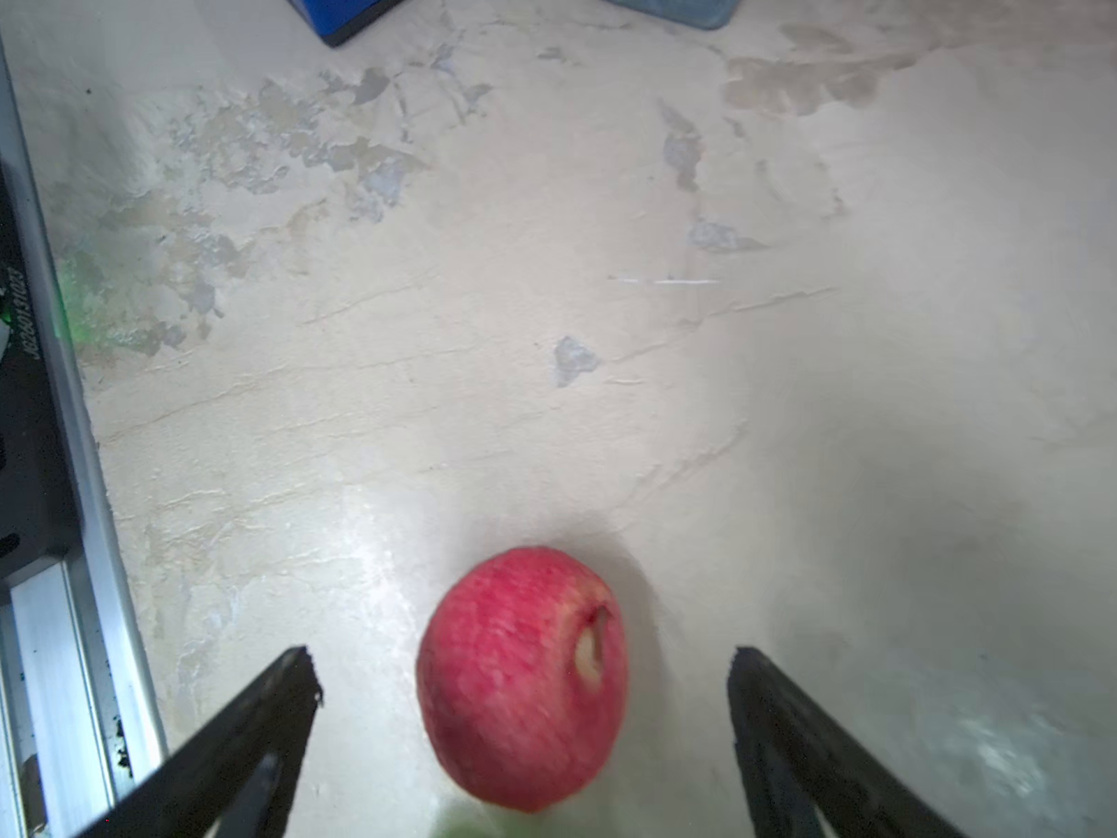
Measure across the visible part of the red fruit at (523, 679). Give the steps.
True size ≈ 5.1 cm
Edge pixels: (417, 679), (627, 679)
Size in the image = 627 - 417 = 210 px
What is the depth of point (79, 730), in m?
0.157
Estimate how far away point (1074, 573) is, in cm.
13.8
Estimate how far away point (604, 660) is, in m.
0.113
